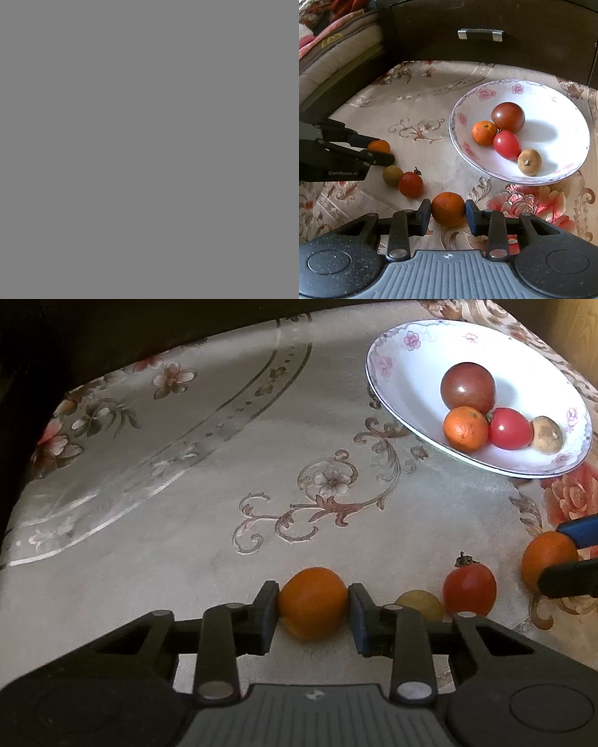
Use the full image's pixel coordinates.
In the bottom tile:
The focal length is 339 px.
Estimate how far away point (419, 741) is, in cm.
4.4
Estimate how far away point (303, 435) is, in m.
0.232
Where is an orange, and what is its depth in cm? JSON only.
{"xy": [313, 602], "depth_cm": 14.2}
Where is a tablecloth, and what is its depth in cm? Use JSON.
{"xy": [203, 487], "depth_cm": 20.9}
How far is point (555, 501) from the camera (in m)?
0.193
